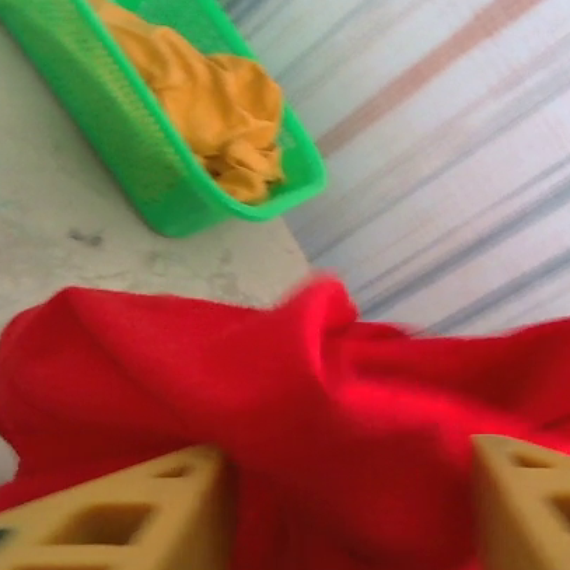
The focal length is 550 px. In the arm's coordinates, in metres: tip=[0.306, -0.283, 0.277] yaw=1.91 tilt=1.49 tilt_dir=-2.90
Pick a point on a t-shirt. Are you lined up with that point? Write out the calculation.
T-shirt: at (321, 378)
Where the gripper would land if lowered straight down: (347, 461)
Error right in the image ≈ -0.014 m
Error up in the image ≈ 0.005 m
Image right, in the arm's axes = (cos(yaw), sin(yaw)) = (cos(1.91), sin(1.91)) = (-0.333, 0.943)
Image up, in the arm's axes = (-sin(yaw), cos(yaw)) = (-0.943, -0.333)
Move = error right × image right + error up × image up = -0.014 × (-0.333, 0.943) + 0.005 × (-0.943, -0.333) = (0.000, -0.015) m
New position = tip + move = (0.306, -0.283) + (0.000, -0.015) = (0.306, -0.298) m
Length of the move = √(0.000² + (-0.015)²) = 0.015 m
Lined up (within 0.02 m)? 0.015 < 0.02, so yes
